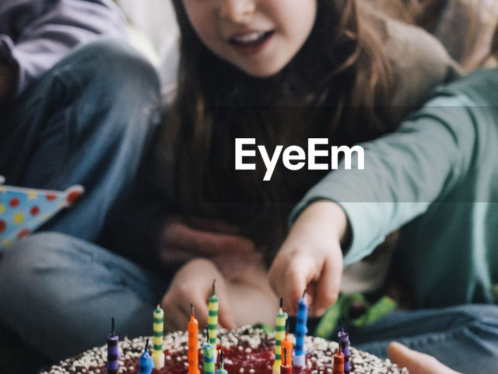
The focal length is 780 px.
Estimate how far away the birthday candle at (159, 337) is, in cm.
85.7
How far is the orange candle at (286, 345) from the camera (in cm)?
82.4
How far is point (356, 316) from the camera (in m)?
1.136
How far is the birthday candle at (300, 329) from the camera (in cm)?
86.0
